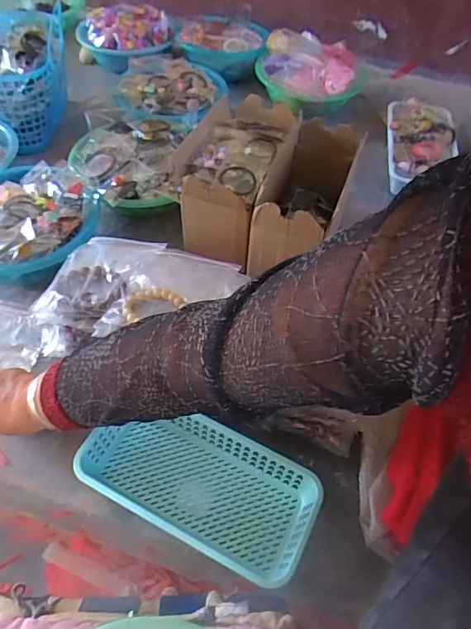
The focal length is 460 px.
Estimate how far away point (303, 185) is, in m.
0.63
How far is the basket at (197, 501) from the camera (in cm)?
53.7
